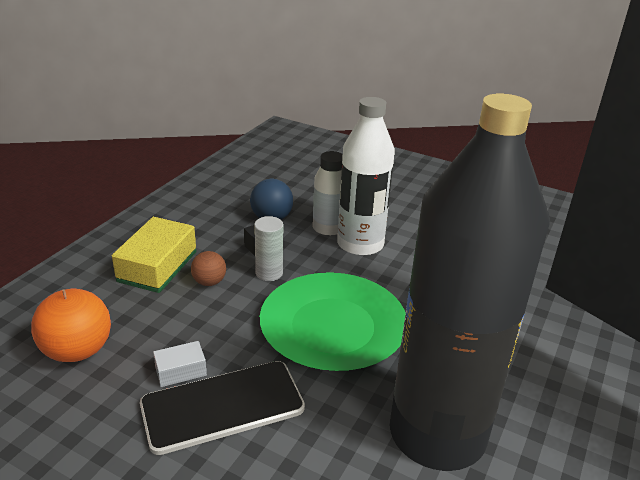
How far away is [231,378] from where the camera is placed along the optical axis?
2.008 ft

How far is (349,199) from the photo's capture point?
0.767 meters

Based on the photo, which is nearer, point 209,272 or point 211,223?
point 209,272

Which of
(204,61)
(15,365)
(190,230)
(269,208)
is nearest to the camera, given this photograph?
(15,365)

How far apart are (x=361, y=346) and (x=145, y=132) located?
270.7 cm

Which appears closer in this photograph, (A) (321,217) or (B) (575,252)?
(B) (575,252)

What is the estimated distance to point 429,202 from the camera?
0.444 meters

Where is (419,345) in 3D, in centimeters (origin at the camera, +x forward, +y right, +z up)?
(49.0, 7.6, -8.0)

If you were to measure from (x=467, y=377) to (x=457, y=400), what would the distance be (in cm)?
2.5

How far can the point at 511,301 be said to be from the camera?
0.447 meters

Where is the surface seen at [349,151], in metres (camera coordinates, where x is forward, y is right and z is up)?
(0.739, 0.034, 0.101)

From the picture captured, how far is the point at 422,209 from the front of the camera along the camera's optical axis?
45.1 cm

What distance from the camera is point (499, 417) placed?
0.596 m

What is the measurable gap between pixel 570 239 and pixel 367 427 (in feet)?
0.838

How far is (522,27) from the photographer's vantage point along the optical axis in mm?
3172

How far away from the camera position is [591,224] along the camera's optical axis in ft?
1.895

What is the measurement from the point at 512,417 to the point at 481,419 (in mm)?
96
